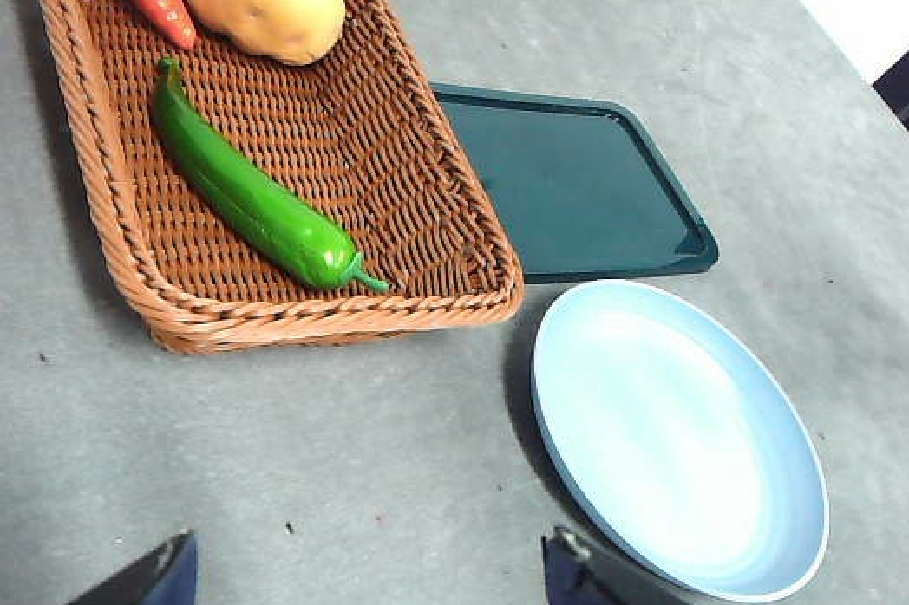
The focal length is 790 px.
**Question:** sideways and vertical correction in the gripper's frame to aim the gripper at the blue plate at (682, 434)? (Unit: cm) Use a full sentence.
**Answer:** In the gripper's own frame, pointing the fingers straight at the blue plate at (682, 434) calls for a shift of 18.5 cm right and 11.5 cm down.

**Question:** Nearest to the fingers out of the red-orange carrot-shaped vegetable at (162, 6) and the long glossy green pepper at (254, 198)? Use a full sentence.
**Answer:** Of the red-orange carrot-shaped vegetable at (162, 6) and the long glossy green pepper at (254, 198), the manipulator's fingertips sit nearer to the long glossy green pepper.

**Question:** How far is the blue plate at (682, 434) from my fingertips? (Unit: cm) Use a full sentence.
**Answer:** The distance from the fingertips to the blue plate at (682, 434) is 38.7 cm.

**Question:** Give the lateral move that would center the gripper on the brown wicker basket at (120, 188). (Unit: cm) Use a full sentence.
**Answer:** Laterally, the brown wicker basket at (120, 188) lies away from the gripper tips by 9.8 cm left.

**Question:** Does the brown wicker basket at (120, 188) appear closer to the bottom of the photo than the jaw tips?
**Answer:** No.

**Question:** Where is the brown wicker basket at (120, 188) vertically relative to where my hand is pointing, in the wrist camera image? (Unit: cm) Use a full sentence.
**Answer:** Aligning the fingers with the brown wicker basket at (120, 188), as seen in the wrist camera, takes a vertical move of 4.0 cm up.

